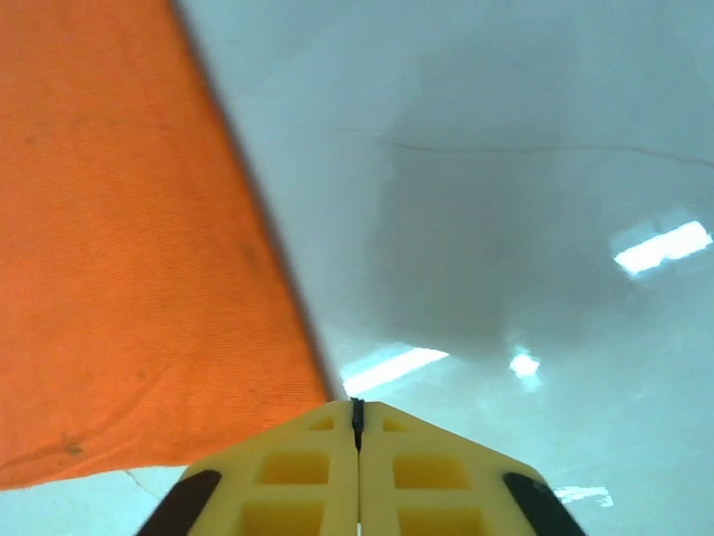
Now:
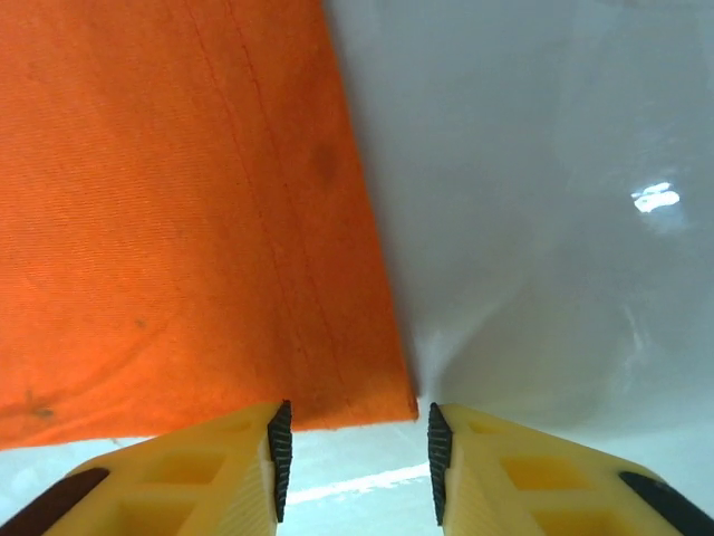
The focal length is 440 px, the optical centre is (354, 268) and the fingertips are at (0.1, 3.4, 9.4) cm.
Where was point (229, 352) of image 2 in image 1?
[204, 395]
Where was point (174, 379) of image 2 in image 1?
[167, 418]
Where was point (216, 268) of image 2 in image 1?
[191, 332]
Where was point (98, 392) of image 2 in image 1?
[114, 431]
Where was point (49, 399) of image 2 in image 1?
[78, 438]
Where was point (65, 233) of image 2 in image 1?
[85, 312]
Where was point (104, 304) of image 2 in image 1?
[114, 361]
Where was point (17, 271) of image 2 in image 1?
[53, 341]
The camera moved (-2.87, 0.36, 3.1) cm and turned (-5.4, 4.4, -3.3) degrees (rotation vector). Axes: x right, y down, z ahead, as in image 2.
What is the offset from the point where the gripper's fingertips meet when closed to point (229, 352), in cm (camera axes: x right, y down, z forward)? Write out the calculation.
In image 1: (204, 395)
Lens distortion: small
Corrected for the turn = (204, 395) rotated by (5.4, -4.4, 3.3) degrees = (163, 344)
Disparity in x = 163 - 229 = -66 px
Pixels from centre = 163 - 354 = -191 px
Depth = (focal length * move right - pixels from centre * move ahead) / disparity = (440 * (-2.87) - (-191) * 3.1) / (-66) = (-1262.8 - (-592.1)) / (-66) = -670.7 / (-66) = 10.2 cm
Right of the camera = (x - centre x) * depth / focal length = (229 - 354) * 10.2 / 440 = -2.9 cm
Down from the camera = (y - centre y) * depth / focal length = (352 - 268) * 10.2 / 440 = 1.9 cm
Offset = (right, down, depth) - fingertips = (-2.9, 1.9, 10.2) - (0.1, 3.4, 9.4) = (-3.0, -1.5, 0.8) cm
Between the fingers? maybe
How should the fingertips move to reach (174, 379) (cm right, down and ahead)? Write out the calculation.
In image 1: (167, 418)
Lens distortion: small
Corrected for the turn = (167, 418) rotated by (5.4, -4.4, 3.3) degrees = (124, 366)
Disparity in x = 124 - 174 = -50 px
Pixels from centre = 124 - 354 = -230 px
Depth = (focal length * move right - pixels from centre * move ahead) / disparity = (440 * (-2.87) - (-230) * 3.1) / (-50) = (-1262.8 - (-713)) / (-50) = -549.8 / (-50) = 11.0 cm
Right of the camera = (x - centre x) * depth / focal length = (174 - 354) * 11.0 / 440 = -4.5 cm
Down from the camera = (y - centre y) * depth / focal length = (379 - 268) * 11.0 / 440 = 2.8 cm
Offset = (right, down, depth) - fingertips = (-4.5, 2.8, 11.0) - (0.1, 3.4, 9.4) = (-4.6, -0.6, 1.6) cm
Between the fingers? no
